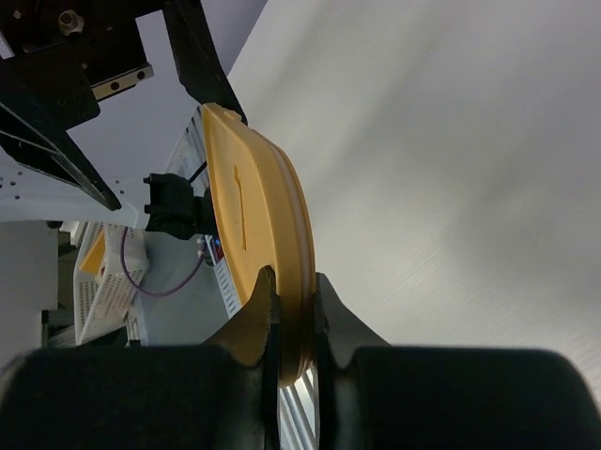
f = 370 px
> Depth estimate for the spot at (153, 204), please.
52.2 cm
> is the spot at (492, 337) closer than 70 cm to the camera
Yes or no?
Yes
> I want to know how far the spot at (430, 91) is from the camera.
38.0 cm
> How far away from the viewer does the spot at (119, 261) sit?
83.3 cm
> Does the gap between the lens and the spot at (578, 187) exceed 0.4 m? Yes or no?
No
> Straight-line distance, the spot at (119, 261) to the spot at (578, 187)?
84.7 cm
